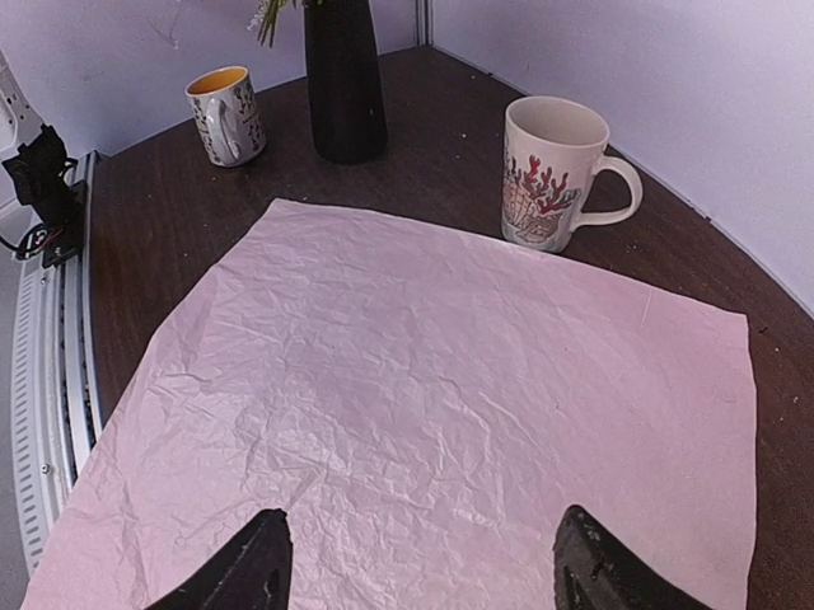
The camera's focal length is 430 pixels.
The estimated depth of the pink paper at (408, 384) from the camera is 34.0 cm.
Centering the tool tip on the pink paper calls for a sideways translation of 0.6 cm left.
